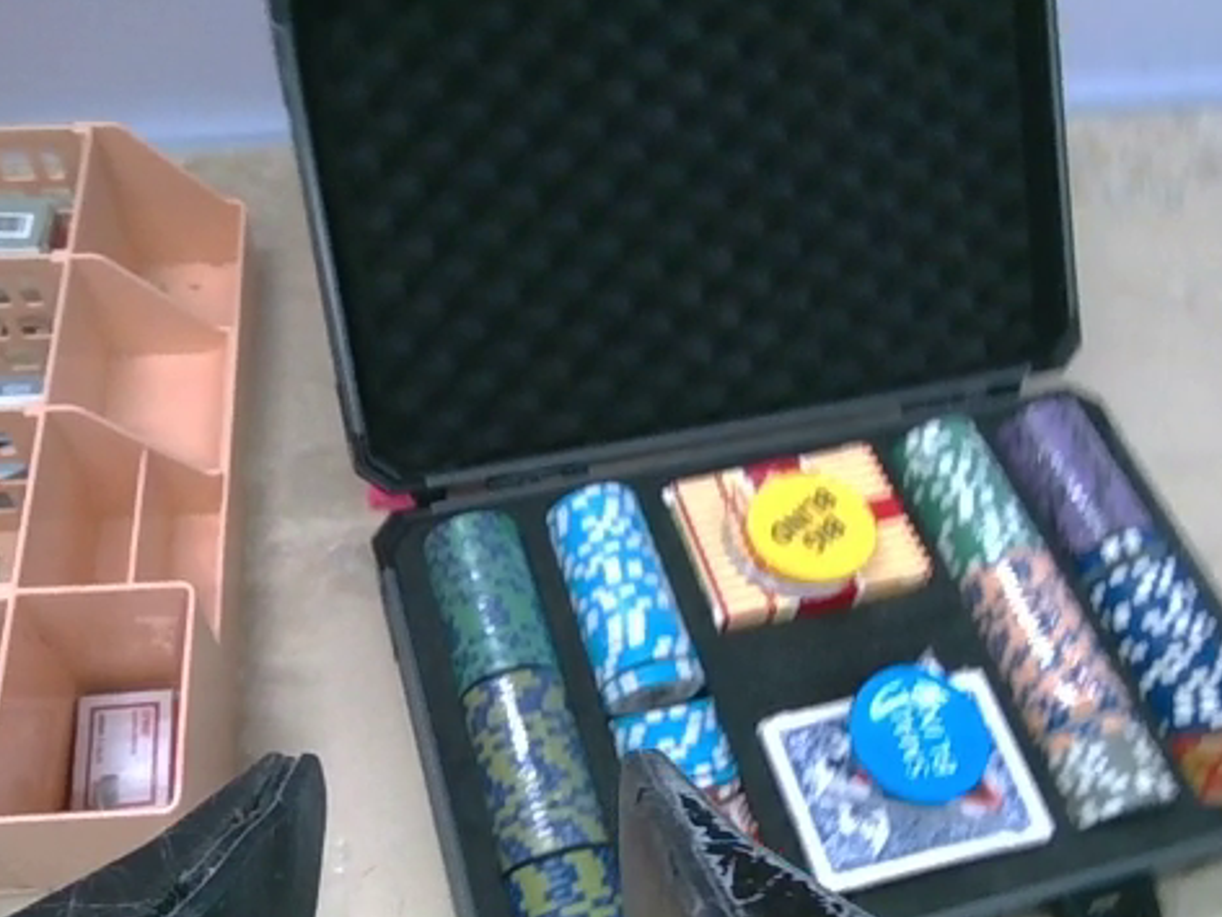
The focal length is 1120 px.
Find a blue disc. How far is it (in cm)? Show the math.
Position in the image: (925, 744)
Edges: (866, 682), (972, 788)
Apparent span = sqrt((972 - 866)^2 + (788 - 682)^2) = 150 px
Actual span ≈ 5.0 cm
Distance from the camera = focal length * actual span / apparent span = 1120 * 5.0 / 150 = 37.3 cm
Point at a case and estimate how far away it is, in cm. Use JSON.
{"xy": [689, 174], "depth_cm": 47.4}
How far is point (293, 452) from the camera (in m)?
0.523
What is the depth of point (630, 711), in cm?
41.0
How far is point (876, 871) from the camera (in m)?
0.382
